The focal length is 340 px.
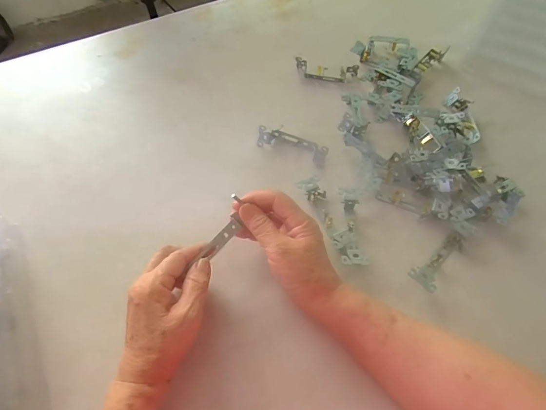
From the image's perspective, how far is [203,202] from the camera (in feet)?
1.53

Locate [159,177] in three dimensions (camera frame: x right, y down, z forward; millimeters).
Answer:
(-161, -38, 486)

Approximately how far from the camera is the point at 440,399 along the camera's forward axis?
295 mm

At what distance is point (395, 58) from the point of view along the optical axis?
1.997 feet

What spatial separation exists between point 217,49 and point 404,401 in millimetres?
623

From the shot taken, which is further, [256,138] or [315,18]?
[315,18]

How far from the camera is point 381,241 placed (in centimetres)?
43.1

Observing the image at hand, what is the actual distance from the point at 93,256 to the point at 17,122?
0.951 feet

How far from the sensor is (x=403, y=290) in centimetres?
39.8

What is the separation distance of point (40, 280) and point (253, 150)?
32.0 cm

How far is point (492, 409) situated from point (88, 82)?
0.70 metres

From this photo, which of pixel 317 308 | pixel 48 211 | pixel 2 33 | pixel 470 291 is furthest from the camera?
pixel 2 33

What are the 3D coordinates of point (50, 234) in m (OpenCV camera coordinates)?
(-0.284, 0.037, 0.438)

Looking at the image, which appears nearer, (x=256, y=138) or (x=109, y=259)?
(x=109, y=259)

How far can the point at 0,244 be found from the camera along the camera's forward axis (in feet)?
1.44

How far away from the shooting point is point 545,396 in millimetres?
274

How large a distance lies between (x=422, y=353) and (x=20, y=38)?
8.652 ft

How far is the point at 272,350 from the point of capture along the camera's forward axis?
0.36 meters

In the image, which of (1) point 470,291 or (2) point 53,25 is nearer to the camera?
(1) point 470,291

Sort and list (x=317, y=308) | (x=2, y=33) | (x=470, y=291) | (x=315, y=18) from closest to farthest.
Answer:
(x=317, y=308)
(x=470, y=291)
(x=315, y=18)
(x=2, y=33)

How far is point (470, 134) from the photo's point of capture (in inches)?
19.32

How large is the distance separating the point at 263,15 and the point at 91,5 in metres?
2.04

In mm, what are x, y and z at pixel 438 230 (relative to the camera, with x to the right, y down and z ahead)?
(208, 32, 432)
